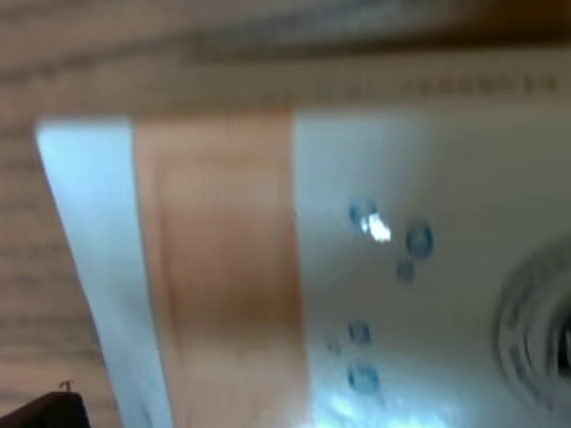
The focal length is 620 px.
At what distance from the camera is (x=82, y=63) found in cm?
11.2

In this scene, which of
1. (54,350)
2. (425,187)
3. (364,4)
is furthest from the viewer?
(54,350)

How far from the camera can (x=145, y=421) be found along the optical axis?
0.086 metres

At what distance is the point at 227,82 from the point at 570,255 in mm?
53

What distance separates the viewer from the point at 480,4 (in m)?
0.090

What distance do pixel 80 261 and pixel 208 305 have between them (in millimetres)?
18

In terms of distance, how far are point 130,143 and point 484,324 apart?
43mm

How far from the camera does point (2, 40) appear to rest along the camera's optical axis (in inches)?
4.49

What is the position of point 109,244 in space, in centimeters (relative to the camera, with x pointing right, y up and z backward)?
(-2.0, -0.4, -7.6)

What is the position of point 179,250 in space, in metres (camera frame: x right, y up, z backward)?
(-0.012, -0.004, -0.073)

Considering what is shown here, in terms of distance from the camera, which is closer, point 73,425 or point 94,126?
point 94,126

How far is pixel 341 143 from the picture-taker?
0.062 m

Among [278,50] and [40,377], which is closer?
[278,50]

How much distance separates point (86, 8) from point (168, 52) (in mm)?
15

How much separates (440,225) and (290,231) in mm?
16

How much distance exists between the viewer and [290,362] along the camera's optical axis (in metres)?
0.074

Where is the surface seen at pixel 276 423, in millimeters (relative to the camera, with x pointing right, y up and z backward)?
(-1, -26, -78)

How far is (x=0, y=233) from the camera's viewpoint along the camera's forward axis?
0.431ft

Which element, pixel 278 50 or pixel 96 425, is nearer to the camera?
pixel 278 50

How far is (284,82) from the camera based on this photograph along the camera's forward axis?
0.269 feet

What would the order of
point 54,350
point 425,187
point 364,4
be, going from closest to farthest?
point 425,187
point 364,4
point 54,350

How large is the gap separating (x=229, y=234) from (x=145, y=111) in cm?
1.7

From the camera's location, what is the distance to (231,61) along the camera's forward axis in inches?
4.11
